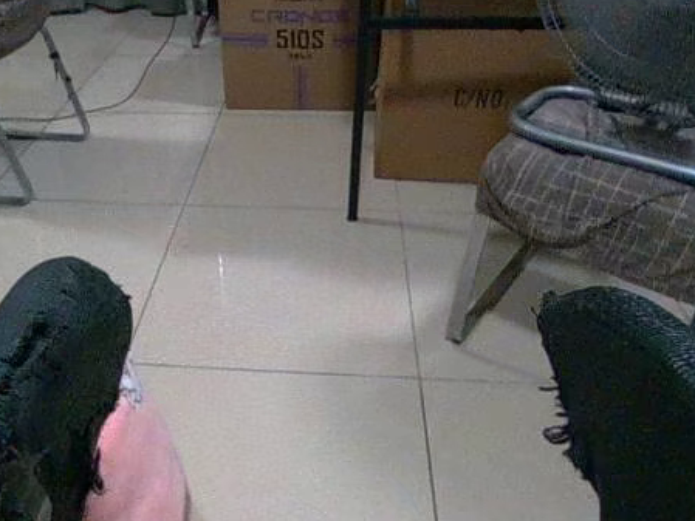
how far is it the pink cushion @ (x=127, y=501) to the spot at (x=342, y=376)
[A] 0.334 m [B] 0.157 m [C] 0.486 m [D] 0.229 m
C
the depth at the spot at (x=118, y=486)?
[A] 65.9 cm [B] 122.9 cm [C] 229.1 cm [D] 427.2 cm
A
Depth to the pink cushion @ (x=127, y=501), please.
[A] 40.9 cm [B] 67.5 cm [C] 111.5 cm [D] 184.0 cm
B
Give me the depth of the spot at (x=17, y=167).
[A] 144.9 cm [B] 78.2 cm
A
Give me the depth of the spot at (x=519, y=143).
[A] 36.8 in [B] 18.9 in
A
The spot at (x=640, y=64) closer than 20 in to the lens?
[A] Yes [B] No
B
